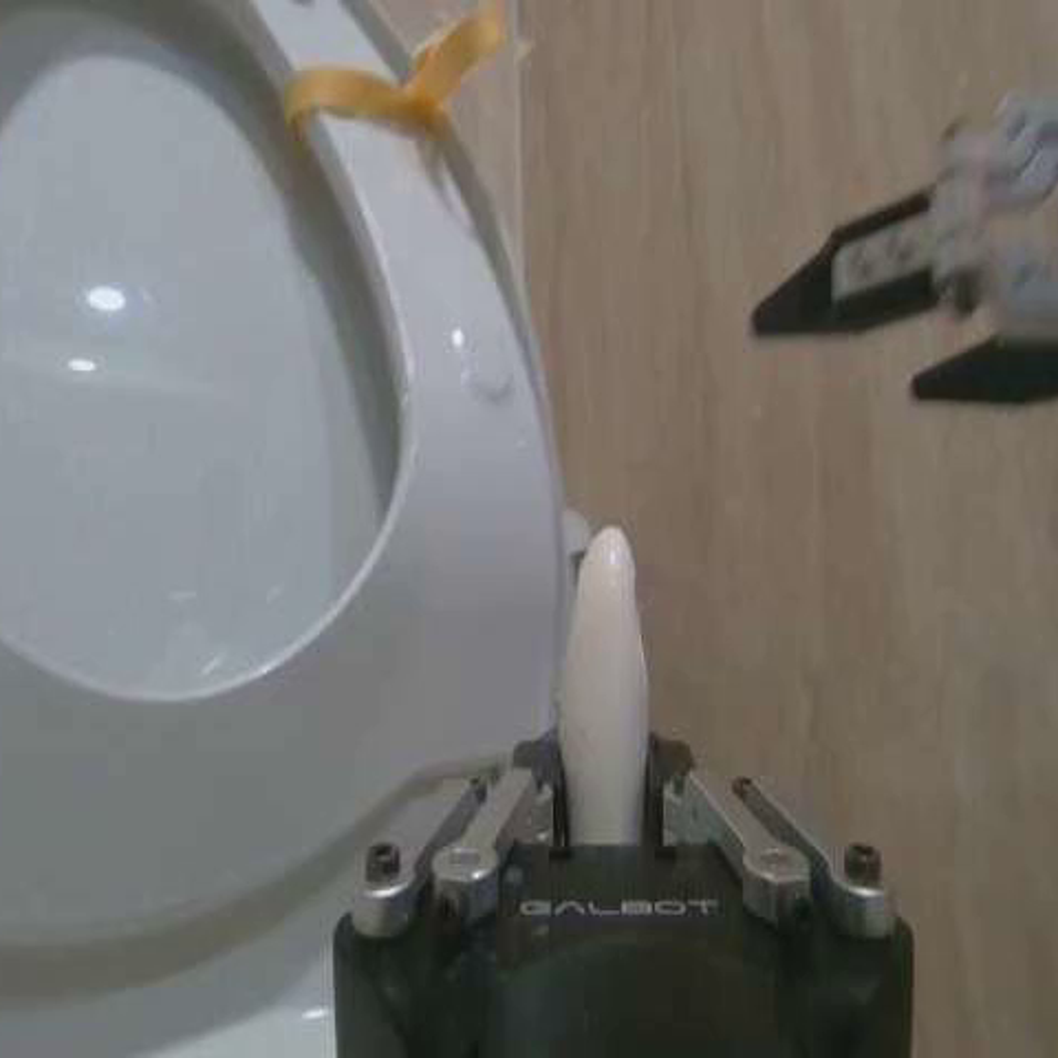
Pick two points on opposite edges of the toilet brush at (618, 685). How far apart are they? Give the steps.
Real size ~ 2.2 cm
Edge pixels: (563, 685), (649, 685)
Apparent size = 649 - 563 = 86 px
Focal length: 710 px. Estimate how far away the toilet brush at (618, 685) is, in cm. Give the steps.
Distance = focal length * real size / apparent size = 710 * 2.2 / 86 = 18.2 cm
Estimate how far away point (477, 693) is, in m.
0.344
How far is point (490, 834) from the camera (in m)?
0.137
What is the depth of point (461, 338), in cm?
37.5
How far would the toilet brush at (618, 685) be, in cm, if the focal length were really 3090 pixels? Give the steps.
Distance = focal length * real size / apparent size = 3090 * 2.2 / 86 = 79.0 cm
